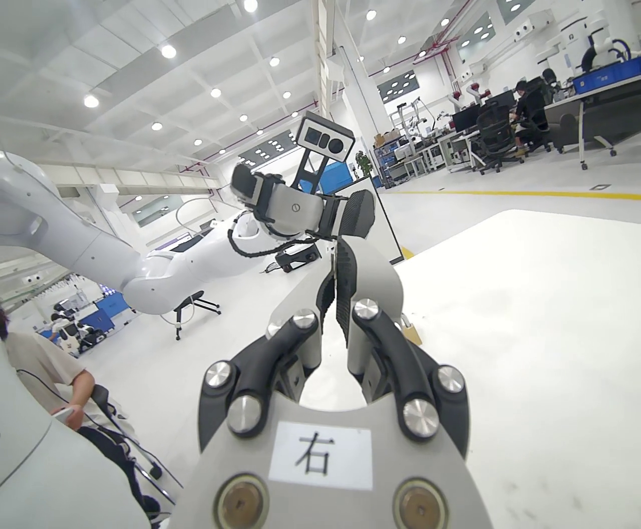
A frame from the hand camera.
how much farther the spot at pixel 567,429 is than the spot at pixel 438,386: 4.4 inches
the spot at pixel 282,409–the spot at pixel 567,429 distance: 10.3 inches
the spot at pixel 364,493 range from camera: 1.9 inches
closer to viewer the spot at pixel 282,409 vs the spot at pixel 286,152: the spot at pixel 282,409
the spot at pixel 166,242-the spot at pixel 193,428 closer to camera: the spot at pixel 193,428
